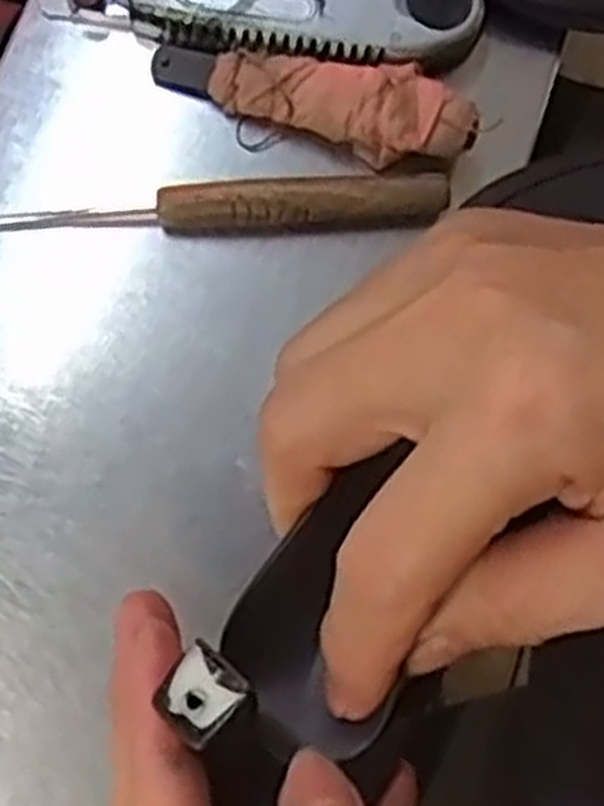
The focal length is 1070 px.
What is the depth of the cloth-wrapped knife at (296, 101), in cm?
38.4
